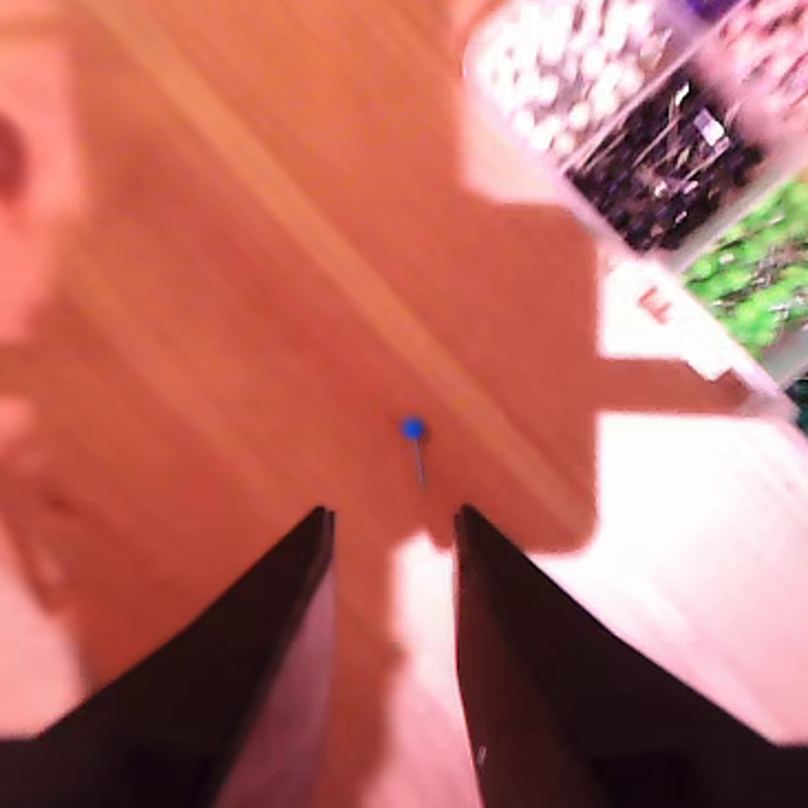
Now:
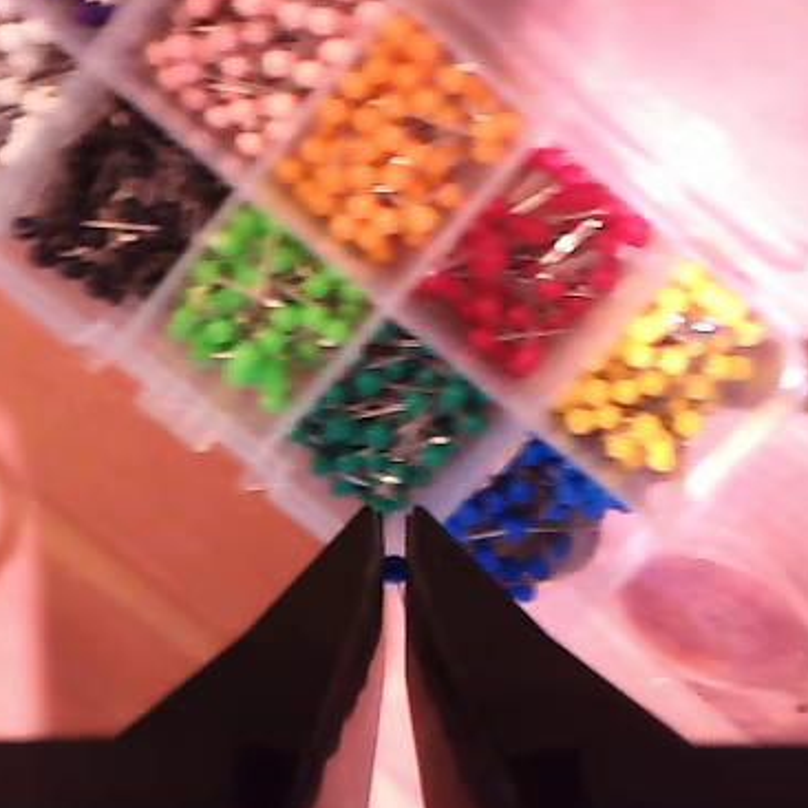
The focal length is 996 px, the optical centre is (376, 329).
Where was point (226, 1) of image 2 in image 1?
[793, 10]
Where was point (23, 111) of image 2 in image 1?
[600, 81]
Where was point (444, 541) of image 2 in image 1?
on the gripper
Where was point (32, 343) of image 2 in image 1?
[533, 282]
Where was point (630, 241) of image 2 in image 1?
out of view
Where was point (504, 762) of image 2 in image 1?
on the gripper
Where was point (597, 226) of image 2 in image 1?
out of view
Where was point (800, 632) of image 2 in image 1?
out of view
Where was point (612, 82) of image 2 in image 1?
out of view
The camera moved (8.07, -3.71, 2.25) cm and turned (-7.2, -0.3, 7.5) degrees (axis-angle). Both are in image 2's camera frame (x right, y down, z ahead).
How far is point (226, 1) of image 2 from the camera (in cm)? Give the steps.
In image 1: (793, 10)
Lens distortion: small
Without the rotation = (793, 10) rotated by (7.2, 0.3, -7.5) degrees = (766, -192)
Shift in x = 766 - 226 = 540 px
Pixels from centre = 766 - 376 = 390 px
Depth = (focal length · move right - pixels from centre · move ahead) / shift = (996 · 8.07 - 390 · 2.25) / 540 = (8037.72 - 877.5) / 540 = 7160.22 / 540 = 13.3 cm
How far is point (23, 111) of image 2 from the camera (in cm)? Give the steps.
In image 1: (600, 81)
Lens distortion: small
Without the rotation = (600, 81) rotated by (7.2, 0.3, -7.5) degrees = (571, -86)
Shift in x = 571 - 23 = 548 px
Pixels from centre = 571 - 376 = 195 px
Depth = (focal length · move right - pixels from centre · move ahead) / shift = (996 · 8.07 - 195 · 2.25) / 548 = (8037.72 - 438.75) / 548 = 7598.97 / 548 = 13.9 cm
